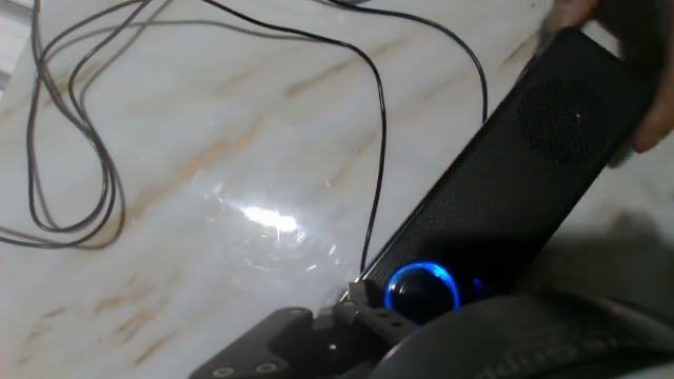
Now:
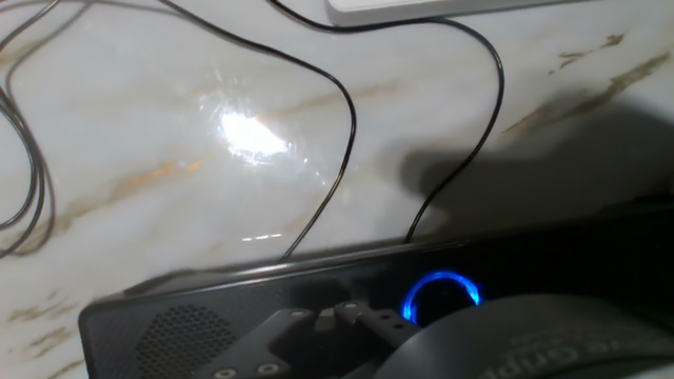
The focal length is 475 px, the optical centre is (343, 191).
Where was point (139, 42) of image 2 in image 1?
[182, 49]
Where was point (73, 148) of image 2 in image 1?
[137, 146]
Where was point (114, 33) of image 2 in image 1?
[160, 45]
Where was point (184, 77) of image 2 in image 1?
[223, 69]
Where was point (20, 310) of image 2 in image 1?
[104, 299]
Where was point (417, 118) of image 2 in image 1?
[427, 65]
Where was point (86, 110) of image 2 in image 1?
[145, 111]
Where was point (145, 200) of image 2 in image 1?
[204, 179]
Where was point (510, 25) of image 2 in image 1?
out of view
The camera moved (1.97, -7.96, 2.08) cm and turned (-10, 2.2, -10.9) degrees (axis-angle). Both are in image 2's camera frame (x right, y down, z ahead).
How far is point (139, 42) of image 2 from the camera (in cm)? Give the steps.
Same point in image 1: (182, 49)
Lens distortion: small
Without the rotation = (182, 49) rotated by (10, -2.2, 10.9) degrees = (189, -83)
Disparity in y = -83 - 42 = -125 px
Pixels from centre = -83 - 191 = -274 px
Depth = (focal length * move down - pixels from centre * move ahead) / disparity = (475 * (-7.96) - (-274) * 2.08) / (-125) = (-3781 - (-569.92)) / (-125) = -3211.08 / (-125) = 25.7 cm
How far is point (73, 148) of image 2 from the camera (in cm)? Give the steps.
Same point in image 1: (137, 146)
Lens distortion: small
Without the rotation = (137, 146) rotated by (10, -2.2, 10.9) degrees = (127, 16)
Disparity in y = 16 - 148 = -132 px
Pixels from centre = 16 - 191 = -175 px
Depth = (focal length * move down - pixels from centre * move ahead) / disparity = (475 * (-7.96) - (-175) * 2.08) / (-132) = (-3781 - (-364)) / (-132) = -3417 / (-132) = 25.9 cm
